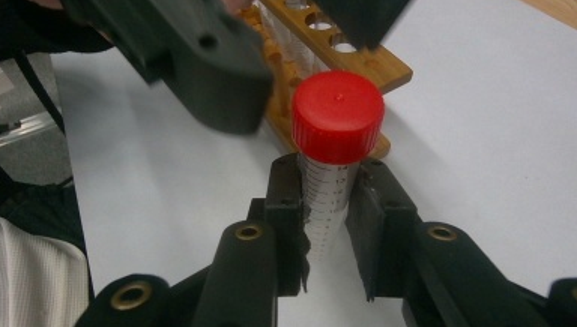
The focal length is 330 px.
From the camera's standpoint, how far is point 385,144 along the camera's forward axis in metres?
0.25

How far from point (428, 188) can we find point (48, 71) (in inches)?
59.74

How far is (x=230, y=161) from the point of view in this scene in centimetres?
26.9

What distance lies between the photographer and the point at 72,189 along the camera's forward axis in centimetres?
34.8

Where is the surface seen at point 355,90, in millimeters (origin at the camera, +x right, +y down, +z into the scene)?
(13, -14, 64)

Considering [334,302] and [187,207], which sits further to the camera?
[187,207]

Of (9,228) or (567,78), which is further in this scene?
(567,78)

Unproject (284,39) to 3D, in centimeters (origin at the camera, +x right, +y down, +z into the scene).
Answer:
(-0.3, -11.0, 28.9)

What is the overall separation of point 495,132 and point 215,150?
0.23 m

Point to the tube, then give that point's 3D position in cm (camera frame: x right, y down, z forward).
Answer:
(329,203), at (1.1, 1.1, 8.9)

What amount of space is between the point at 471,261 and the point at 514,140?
0.25 metres

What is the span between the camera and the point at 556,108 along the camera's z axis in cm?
27.8

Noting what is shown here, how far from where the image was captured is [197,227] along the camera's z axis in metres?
0.24

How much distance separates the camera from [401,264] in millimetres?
77

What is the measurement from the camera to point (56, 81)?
344 millimetres

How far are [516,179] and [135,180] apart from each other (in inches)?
11.64

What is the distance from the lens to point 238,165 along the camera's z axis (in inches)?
10.48

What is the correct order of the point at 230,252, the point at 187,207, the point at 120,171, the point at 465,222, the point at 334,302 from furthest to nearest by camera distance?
the point at 120,171
the point at 187,207
the point at 465,222
the point at 334,302
the point at 230,252
